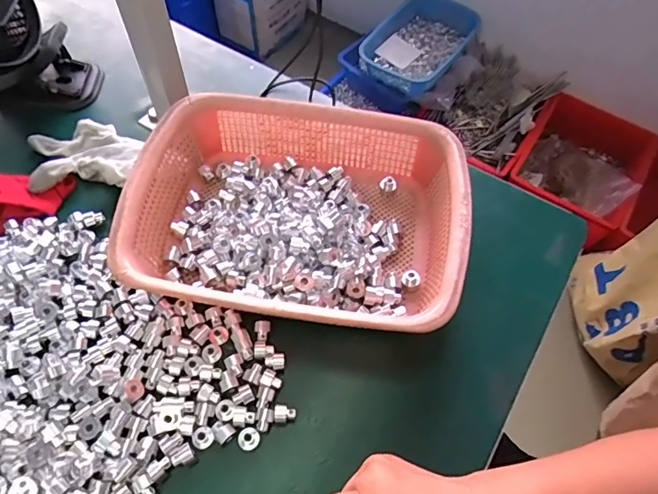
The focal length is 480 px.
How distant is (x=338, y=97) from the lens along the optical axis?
148.1 centimetres

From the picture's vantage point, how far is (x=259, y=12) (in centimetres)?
147.9

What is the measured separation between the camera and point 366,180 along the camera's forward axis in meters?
0.506

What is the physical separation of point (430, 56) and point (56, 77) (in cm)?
99.7

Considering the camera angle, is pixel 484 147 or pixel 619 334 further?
pixel 484 147

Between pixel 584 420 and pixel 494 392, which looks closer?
pixel 494 392

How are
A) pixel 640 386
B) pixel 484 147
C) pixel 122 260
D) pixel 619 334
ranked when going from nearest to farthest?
pixel 122 260 < pixel 640 386 < pixel 619 334 < pixel 484 147

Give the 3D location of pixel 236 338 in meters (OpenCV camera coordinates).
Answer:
(-0.082, 0.081, 0.421)

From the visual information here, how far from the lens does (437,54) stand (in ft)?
4.263

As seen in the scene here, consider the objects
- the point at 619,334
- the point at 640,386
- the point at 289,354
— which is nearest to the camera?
the point at 289,354

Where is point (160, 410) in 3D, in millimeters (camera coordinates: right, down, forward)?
(-136, 132, 386)

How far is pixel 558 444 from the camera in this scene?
1.463 metres

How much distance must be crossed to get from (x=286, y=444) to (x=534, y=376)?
131.7cm

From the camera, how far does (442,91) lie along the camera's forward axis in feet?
4.223

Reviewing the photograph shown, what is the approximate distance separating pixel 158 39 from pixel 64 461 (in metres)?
0.367

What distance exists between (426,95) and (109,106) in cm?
95.6

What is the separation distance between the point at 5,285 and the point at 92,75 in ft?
0.933

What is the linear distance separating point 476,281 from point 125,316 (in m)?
0.336

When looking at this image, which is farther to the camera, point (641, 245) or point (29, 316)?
point (641, 245)

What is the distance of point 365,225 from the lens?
0.462 meters

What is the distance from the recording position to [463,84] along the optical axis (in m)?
1.334

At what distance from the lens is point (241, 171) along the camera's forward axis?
1.641 feet

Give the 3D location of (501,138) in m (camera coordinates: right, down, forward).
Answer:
(0.466, -0.292, 1.287)
